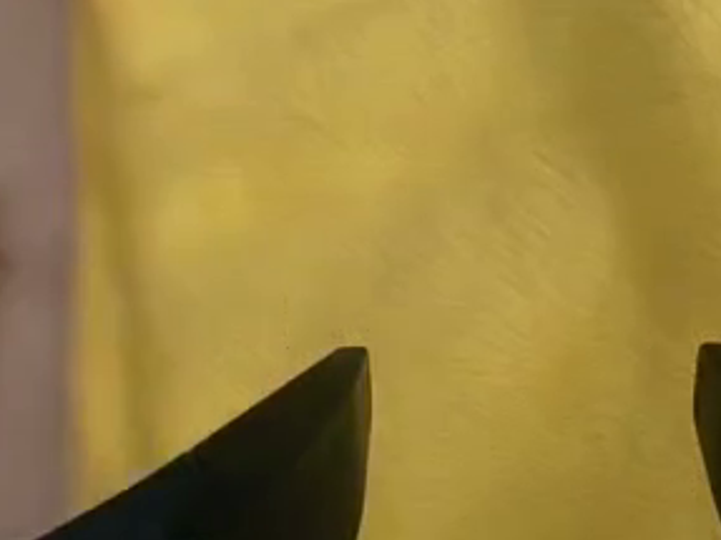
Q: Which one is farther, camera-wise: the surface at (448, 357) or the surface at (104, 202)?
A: the surface at (104, 202)
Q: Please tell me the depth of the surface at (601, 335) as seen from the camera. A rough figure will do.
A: 15 centimeters
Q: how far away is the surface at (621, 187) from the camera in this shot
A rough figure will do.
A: 16 centimeters
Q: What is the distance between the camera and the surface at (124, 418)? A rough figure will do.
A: 17 centimeters
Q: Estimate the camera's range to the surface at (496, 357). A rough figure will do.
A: 16 centimeters
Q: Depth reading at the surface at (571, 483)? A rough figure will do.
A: 14 centimeters
